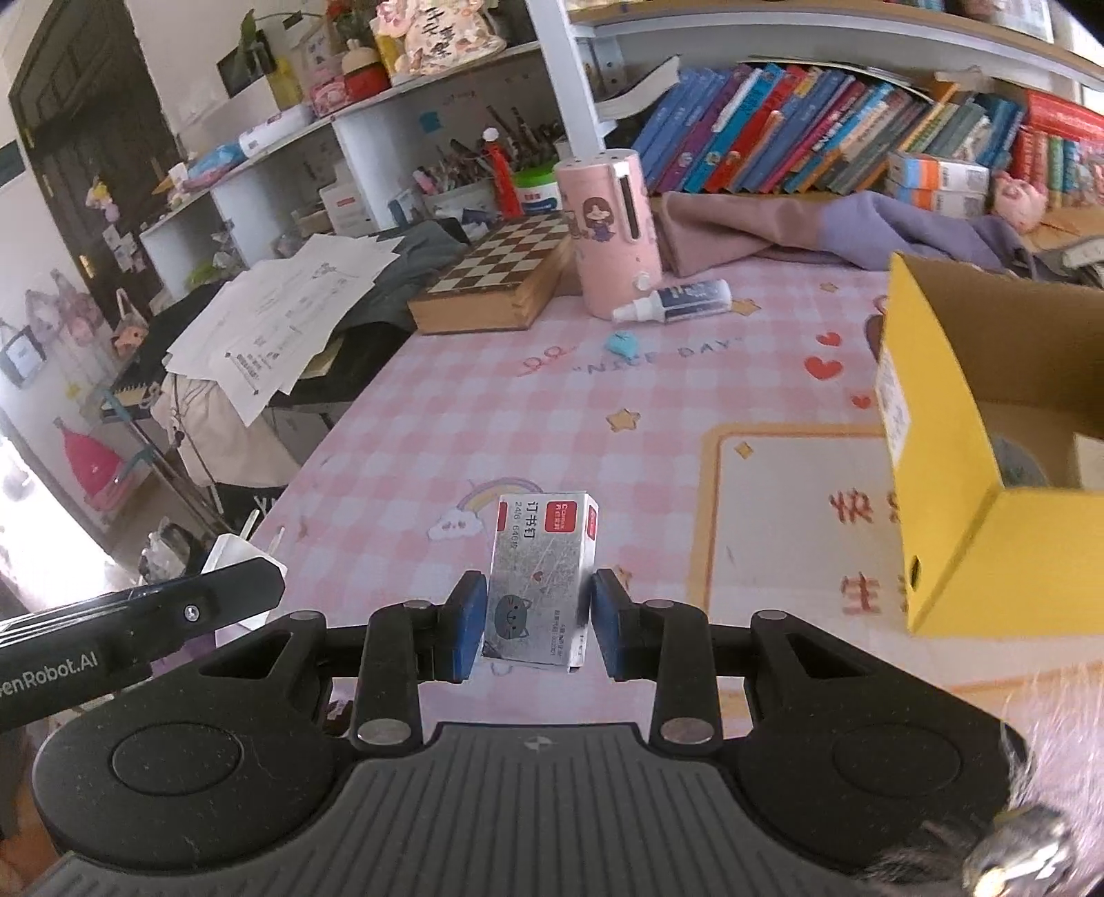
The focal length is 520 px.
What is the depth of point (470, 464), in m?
0.40
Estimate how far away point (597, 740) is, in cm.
5.7
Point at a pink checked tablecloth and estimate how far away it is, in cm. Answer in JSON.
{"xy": [449, 413], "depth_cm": 46.0}
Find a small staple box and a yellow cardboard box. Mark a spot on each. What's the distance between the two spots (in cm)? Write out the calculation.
Small staple box: pixel (542, 579), depth ≈ 13.3 cm
Yellow cardboard box: pixel (967, 441), depth ≈ 16.2 cm
Difference across the image ≈ 18.6 cm
Depth difference = 16.2 − 13.3 = 2.9 cm
Total distance = √(difference across the image² + depth difference²) = √(18.6² + 2.9²) = 18.8 cm
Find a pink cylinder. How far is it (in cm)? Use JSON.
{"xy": [611, 228], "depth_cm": 43.5}
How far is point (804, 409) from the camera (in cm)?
34.8
